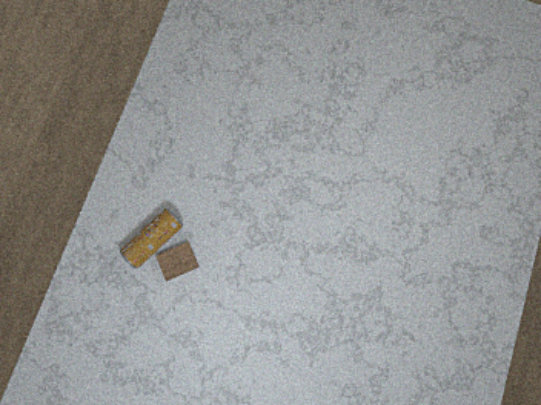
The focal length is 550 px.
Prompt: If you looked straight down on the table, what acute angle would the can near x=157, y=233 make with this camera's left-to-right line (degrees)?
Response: 44°

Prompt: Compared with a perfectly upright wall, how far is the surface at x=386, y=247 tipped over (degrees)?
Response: 90°

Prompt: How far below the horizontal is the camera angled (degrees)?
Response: 81°

